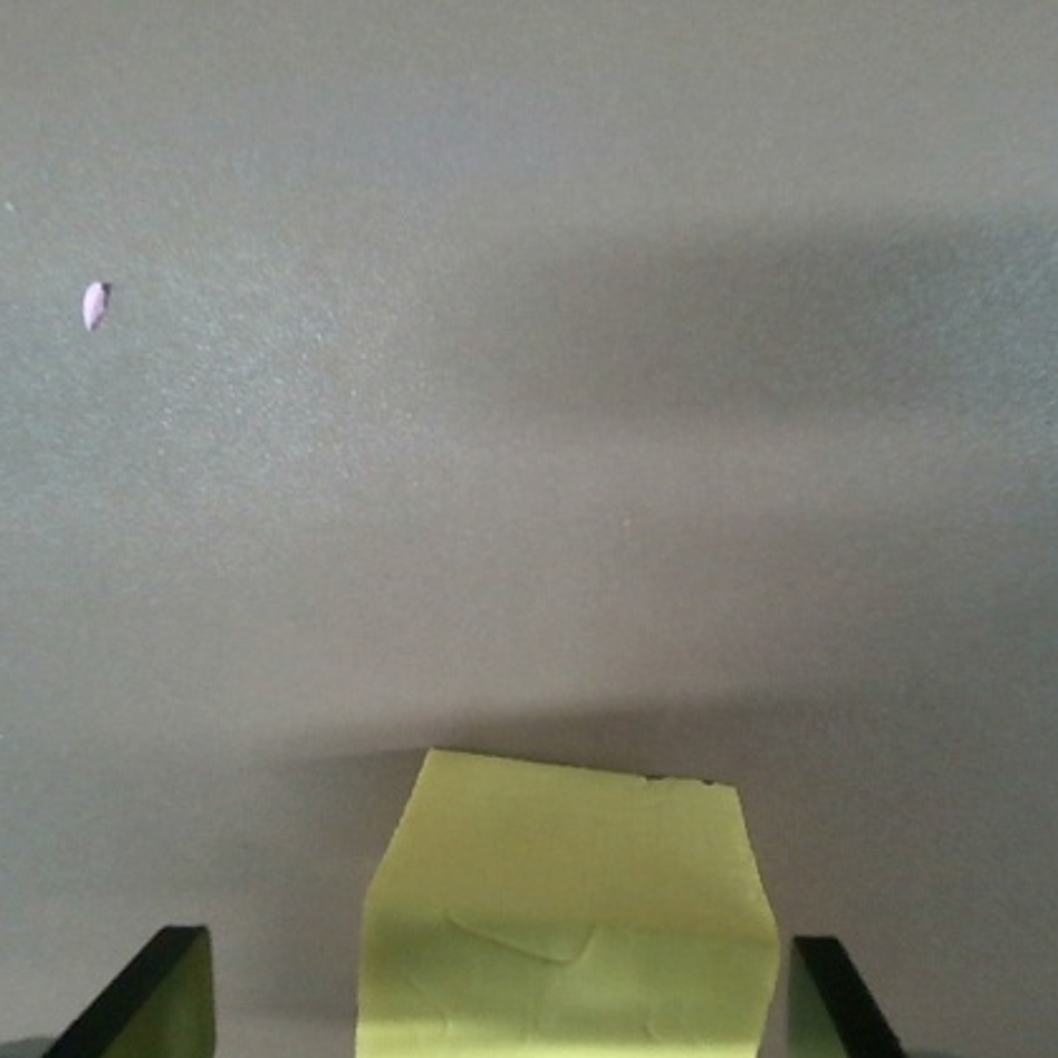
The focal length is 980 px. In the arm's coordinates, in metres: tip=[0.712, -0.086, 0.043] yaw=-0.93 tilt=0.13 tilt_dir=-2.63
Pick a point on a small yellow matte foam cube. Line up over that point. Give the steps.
Small yellow matte foam cube: pixel (569, 965)
Where the gripper would land: (502, 986)
Error right in the picture ≈ 0.011 m
Error up in the picture ≈ 0.012 m
Picture right, in the arm's axes = (cos(yaw), sin(yaw)) = (cos(-0.93), sin(-0.93)) = (0.598, -0.802)
Picture up, in the arm's axes = (-sin(yaw), cos(yaw)) = (0.802, 0.598)
Move = error right × picture right + error up × picture up = 0.011 × (0.598, -0.802) + 0.012 × (0.802, 0.598) = (0.016, -0.002) m
Goal = tip + move = (0.712, -0.086) + (0.016, -0.002) = (0.728, -0.088) m
Distance to move = √(0.016² + (-0.002)²) = 0.016 m
Lined up already (within 0.02 m)? 0.016 < 0.02, so yes
